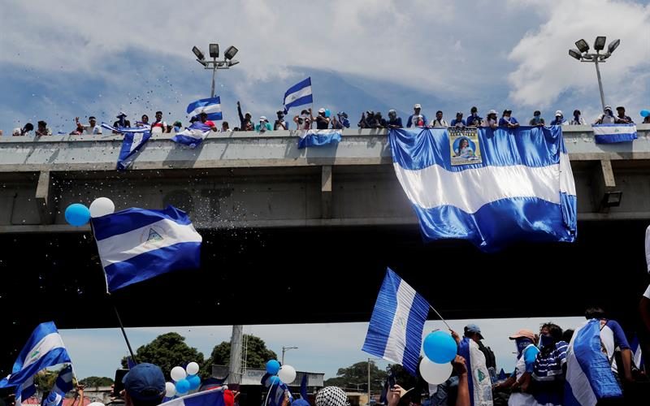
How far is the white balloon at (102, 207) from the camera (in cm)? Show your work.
Edges: (89, 207), (115, 207)
True span: about 31.9 cm
Span in pixels = 115 - 89 = 26 px
Focal length: about 540 px
Distance from the camera = focal length * true span / span in pixels = 540 * 31.9 / 26 = 662.5 cm
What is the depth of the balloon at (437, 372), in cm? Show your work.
Edges: (419, 365), (451, 373)
True span: about 27.7 cm
Span in pixels = sqrt((451 - 419)^2 + (373 - 365)^2) = 33 px
Distance from the camera = focal length * true span / span in pixels = 540 * 27.7 / 33 = 453.3 cm
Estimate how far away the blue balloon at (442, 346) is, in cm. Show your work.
Edges: (422, 346), (457, 346)
True span: about 27.4 cm
Span in pixels = 457 - 422 = 35 px
Distance from the camera = focal length * true span / span in pixels = 540 * 27.4 / 35 = 422.7 cm
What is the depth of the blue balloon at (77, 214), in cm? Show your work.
Edges: (64, 214), (90, 214)
True span: about 32.0 cm
Span in pixels = 90 - 64 = 26 px
Distance from the camera = focal length * true span / span in pixels = 540 * 32.0 / 26 = 664.6 cm
